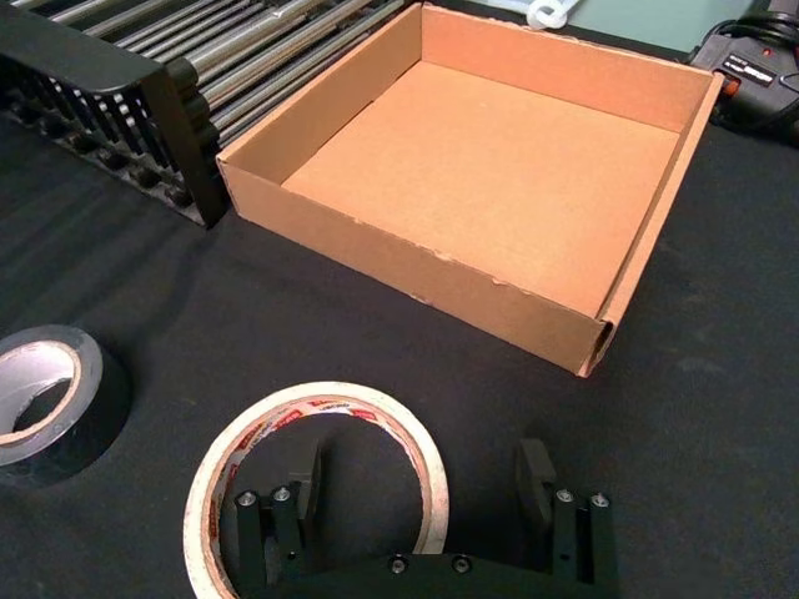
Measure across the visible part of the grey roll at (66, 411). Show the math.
True size ≈ 6.1 cm
Endpoints: (66, 326), (66, 479)
Apparent size = 479 - 326 = 153 px
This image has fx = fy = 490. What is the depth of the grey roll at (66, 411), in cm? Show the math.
Depth = focal length × true size / apparent size = 490 × 6.1 / 153 = 19.5 cm
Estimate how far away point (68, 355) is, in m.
0.198
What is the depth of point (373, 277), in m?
0.241
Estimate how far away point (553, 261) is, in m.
0.243
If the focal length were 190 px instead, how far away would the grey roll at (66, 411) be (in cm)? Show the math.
Depth = focal length × true size / apparent size = 190 × 6.1 / 153 = 7.6 cm
